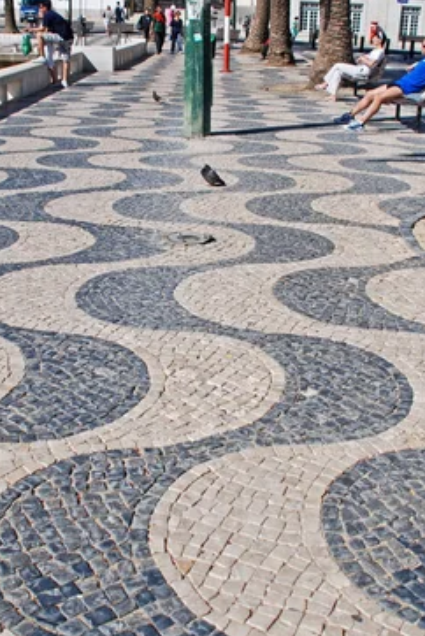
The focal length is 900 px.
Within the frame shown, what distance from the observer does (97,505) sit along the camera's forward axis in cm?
310

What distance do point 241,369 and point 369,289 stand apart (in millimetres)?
1581

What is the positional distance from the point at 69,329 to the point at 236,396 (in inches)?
47.2

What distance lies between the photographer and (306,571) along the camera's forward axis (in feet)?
9.14

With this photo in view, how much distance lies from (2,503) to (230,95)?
613 inches

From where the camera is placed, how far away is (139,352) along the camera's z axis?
448 centimetres

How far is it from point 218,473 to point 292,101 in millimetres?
14608

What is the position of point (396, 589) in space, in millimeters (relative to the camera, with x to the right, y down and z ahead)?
(546, 807, 2718)

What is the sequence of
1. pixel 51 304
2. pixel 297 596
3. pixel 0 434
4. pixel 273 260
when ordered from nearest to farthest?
pixel 297 596 → pixel 0 434 → pixel 51 304 → pixel 273 260

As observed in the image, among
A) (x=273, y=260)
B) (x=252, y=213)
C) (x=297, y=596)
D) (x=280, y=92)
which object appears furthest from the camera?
(x=280, y=92)

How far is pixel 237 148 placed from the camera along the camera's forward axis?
1106cm

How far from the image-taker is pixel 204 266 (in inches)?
235

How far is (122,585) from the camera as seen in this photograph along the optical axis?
8.82ft

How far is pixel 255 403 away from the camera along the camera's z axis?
3.92m

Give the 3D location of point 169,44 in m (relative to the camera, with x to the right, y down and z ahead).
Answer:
(-1.88, -11.94, 39.16)

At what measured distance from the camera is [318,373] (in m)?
4.28

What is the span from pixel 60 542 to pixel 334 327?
2406mm

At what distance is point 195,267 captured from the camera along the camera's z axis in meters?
5.93

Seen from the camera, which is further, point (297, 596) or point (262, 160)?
point (262, 160)

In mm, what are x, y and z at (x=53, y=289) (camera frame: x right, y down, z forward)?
(-965, -176, 5452)

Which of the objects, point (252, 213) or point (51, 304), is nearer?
point (51, 304)

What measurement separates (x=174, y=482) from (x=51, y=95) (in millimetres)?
15867

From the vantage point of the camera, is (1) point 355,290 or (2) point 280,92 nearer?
(1) point 355,290
